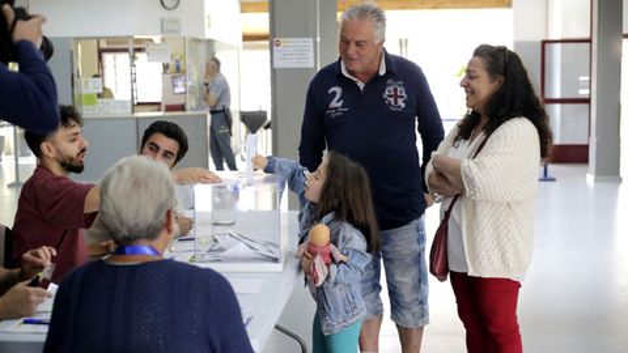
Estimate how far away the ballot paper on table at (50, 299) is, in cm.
227.9
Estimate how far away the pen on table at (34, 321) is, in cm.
212.5
